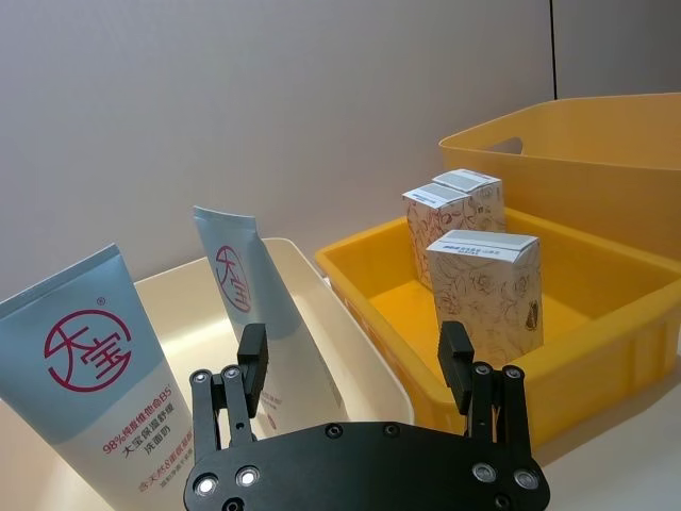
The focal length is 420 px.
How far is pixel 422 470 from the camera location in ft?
0.36

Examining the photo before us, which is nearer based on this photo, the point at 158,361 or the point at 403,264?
the point at 158,361

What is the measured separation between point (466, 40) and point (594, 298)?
0.34 meters

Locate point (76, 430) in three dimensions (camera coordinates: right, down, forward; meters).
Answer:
(-0.120, 0.078, 0.188)

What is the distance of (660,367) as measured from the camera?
25.4 centimetres

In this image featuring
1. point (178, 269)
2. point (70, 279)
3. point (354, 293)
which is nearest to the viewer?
point (70, 279)

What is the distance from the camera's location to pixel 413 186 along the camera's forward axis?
20.75 inches

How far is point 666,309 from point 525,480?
167mm

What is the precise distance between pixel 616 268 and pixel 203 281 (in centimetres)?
37.7

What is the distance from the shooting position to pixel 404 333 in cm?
37.4

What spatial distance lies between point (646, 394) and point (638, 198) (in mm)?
131

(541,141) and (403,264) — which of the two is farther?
(541,141)

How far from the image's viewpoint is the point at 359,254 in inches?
16.35

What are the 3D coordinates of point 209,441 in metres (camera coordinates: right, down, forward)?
(-0.042, 0.059, 0.133)

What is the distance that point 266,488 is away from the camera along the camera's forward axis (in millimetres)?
106

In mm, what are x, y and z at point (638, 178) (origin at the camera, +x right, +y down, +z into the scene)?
(203, -54, 281)

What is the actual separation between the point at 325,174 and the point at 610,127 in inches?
13.37

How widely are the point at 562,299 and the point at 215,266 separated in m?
0.28

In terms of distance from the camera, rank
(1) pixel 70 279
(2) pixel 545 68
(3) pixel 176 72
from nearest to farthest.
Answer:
(1) pixel 70 279 → (3) pixel 176 72 → (2) pixel 545 68

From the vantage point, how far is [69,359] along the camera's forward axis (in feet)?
0.62

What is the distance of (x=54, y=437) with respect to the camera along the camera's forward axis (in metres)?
0.18

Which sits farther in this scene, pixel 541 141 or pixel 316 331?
pixel 541 141

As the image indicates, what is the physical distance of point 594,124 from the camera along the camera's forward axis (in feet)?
1.65
